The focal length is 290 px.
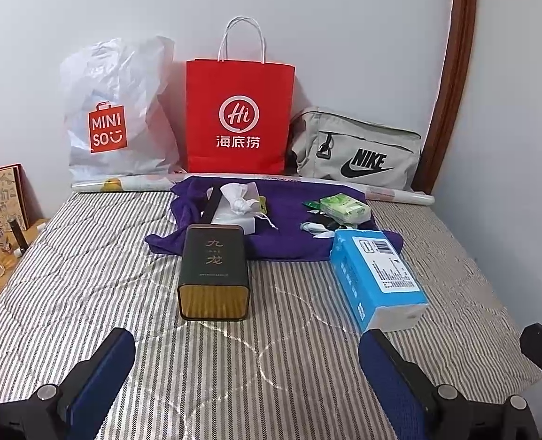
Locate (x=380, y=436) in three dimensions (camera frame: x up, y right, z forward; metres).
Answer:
(-0.222, 0.123, 0.225)

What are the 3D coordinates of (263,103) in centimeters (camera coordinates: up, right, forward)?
(25.3, -1.2, 59.2)

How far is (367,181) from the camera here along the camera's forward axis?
2.220ft

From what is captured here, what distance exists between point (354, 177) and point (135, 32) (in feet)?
2.086

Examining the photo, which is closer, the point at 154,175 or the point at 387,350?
the point at 387,350

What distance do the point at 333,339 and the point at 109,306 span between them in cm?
29.2

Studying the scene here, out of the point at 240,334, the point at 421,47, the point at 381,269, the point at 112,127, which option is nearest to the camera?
the point at 240,334

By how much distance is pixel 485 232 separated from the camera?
0.630 metres

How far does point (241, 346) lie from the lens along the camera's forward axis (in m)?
0.307

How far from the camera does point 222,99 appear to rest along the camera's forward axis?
0.573m

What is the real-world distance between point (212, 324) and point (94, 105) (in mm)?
492

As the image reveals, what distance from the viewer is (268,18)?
571 mm

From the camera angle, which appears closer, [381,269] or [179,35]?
[381,269]

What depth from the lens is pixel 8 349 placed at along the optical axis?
223 mm

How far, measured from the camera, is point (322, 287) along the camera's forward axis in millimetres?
408

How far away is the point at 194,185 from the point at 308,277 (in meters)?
0.287

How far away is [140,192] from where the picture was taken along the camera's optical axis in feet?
1.901
